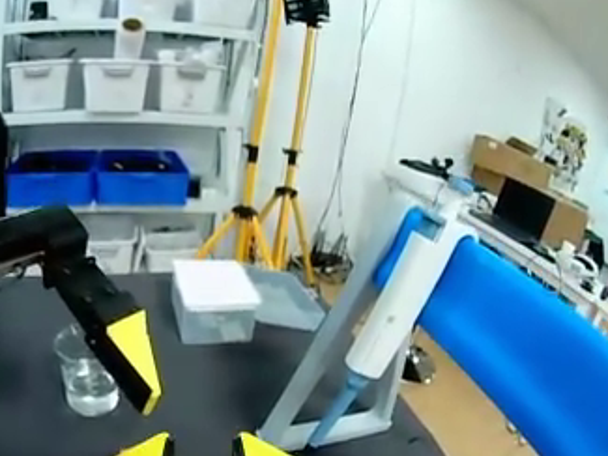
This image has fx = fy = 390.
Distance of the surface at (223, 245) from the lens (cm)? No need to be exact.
222 cm
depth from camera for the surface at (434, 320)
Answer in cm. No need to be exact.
25 cm
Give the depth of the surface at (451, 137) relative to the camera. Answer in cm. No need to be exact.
304 cm
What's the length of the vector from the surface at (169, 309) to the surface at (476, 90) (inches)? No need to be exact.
128 in
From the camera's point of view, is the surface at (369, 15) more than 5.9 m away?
no
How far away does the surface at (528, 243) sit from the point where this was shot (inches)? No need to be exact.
67 in
